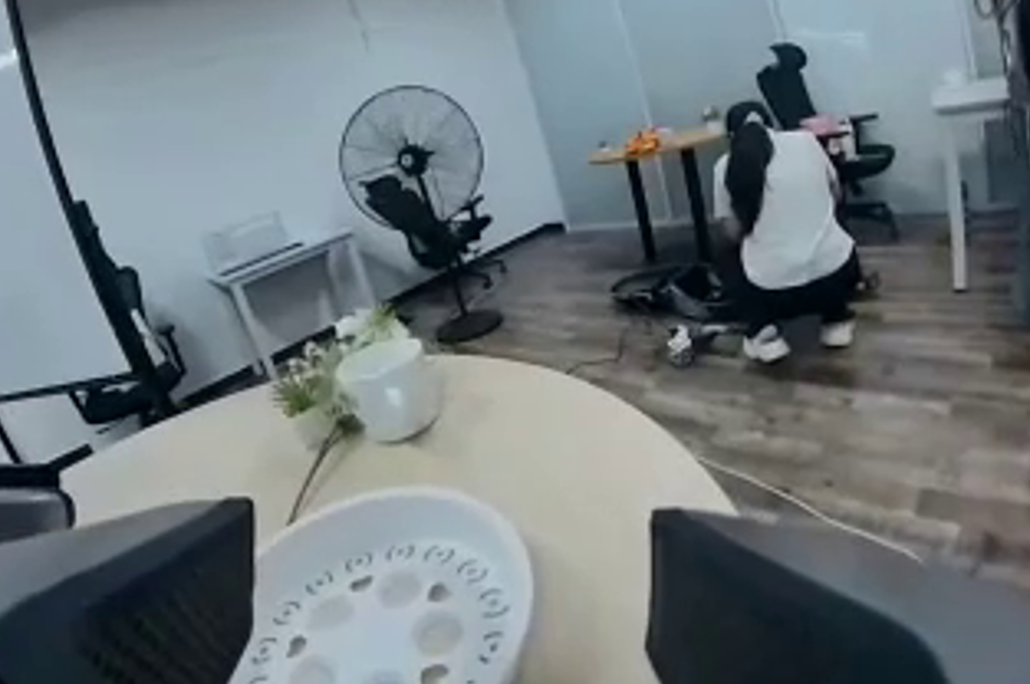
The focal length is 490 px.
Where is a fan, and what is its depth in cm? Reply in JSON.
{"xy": [412, 133], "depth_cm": 261.2}
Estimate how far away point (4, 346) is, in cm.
87.3
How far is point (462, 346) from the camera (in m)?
2.66
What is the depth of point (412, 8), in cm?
382.7
